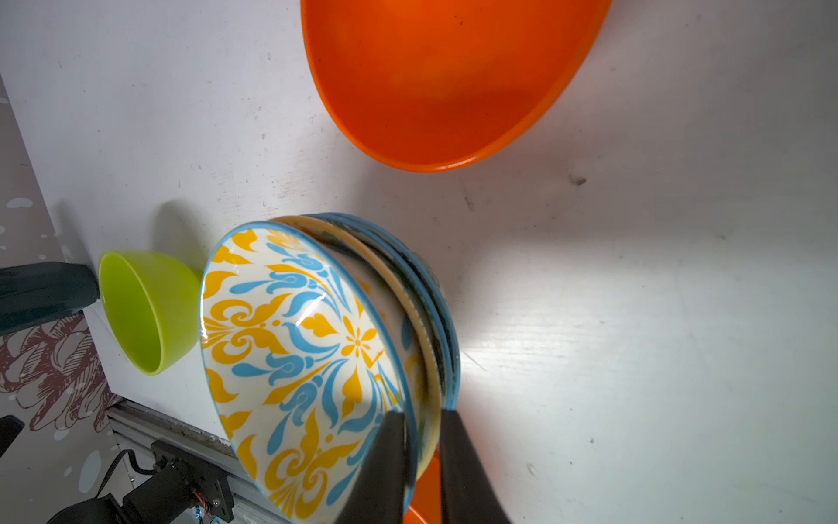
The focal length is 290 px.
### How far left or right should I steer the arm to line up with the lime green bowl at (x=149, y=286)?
left 8.8 inches

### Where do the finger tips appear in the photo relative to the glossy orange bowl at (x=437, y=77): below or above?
below

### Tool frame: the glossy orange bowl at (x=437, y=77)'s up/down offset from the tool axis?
up 3.8 inches

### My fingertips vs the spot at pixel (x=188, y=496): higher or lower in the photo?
higher

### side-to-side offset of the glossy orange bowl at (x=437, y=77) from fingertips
right 0.3 inches

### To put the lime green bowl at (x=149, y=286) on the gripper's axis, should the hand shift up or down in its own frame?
down

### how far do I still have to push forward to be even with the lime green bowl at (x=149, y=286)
5.6 inches

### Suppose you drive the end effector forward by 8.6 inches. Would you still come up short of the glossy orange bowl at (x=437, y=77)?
no

